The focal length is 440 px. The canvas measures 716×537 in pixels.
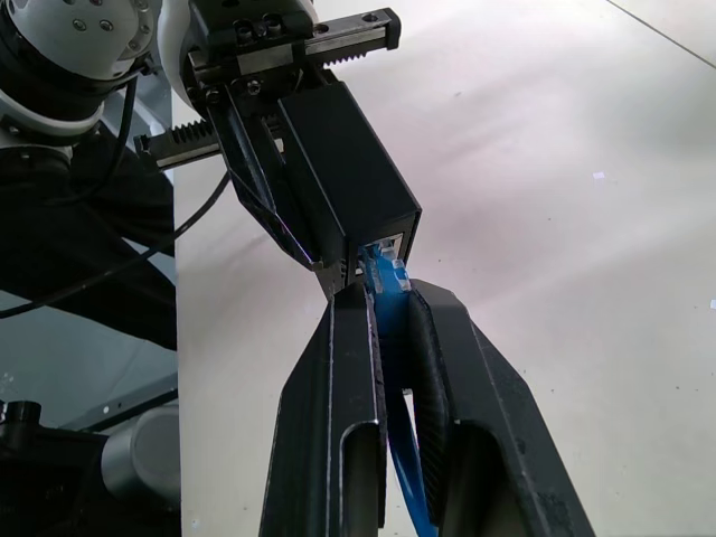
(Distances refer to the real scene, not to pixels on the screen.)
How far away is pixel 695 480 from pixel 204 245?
0.980ft

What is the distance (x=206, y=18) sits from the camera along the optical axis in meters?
0.124

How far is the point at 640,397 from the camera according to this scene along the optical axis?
190 millimetres

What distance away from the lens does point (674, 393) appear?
187mm

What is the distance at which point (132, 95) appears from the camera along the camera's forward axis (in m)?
0.235

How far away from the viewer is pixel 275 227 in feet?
0.389

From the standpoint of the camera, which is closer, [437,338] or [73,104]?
[437,338]

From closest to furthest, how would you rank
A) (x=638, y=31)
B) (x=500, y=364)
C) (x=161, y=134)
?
(x=500, y=364) → (x=161, y=134) → (x=638, y=31)

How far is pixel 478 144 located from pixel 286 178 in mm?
216

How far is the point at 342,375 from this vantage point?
0.064 meters

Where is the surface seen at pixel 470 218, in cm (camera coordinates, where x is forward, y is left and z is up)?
(26.9, -7.2, 3.0)

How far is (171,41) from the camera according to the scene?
0.143 metres

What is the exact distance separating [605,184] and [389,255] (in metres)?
0.206

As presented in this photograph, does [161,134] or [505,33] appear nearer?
[161,134]

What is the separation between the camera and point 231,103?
13.3cm

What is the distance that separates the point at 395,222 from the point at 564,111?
0.828 ft

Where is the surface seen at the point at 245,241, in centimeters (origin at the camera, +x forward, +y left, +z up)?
(30.2, 7.3, 1.8)
